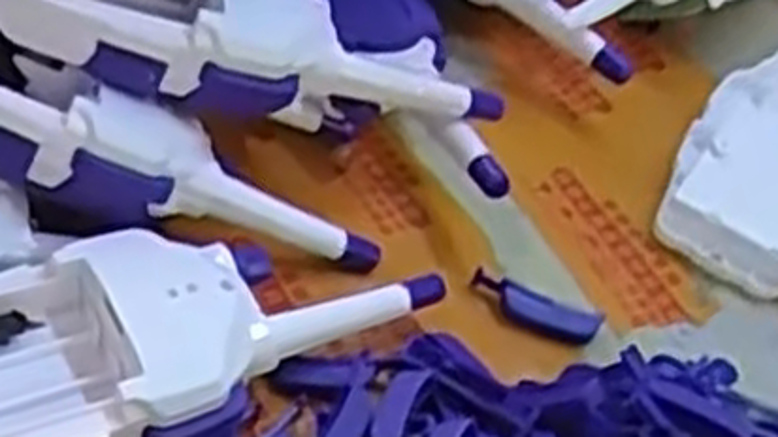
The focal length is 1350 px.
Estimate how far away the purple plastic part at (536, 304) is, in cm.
43.4
